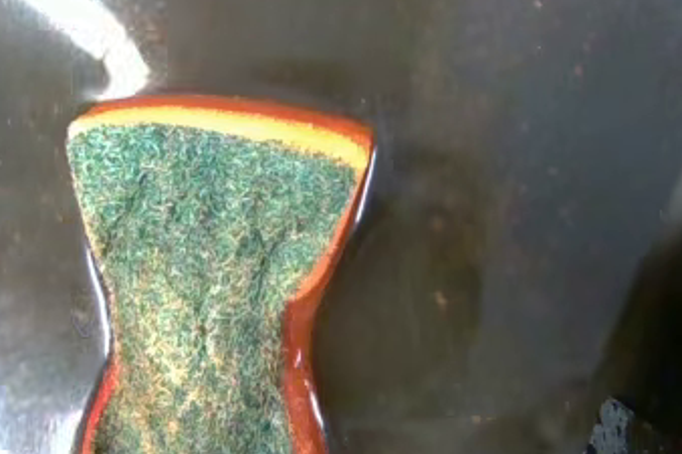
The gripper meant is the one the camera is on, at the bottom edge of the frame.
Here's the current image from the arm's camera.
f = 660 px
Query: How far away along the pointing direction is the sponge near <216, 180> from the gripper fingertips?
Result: Something like 3.0 cm.
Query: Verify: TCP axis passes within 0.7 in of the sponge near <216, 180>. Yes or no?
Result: No
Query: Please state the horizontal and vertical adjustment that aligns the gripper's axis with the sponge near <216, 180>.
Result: Move the gripper 0.7 cm to the left and 2.7 cm up.
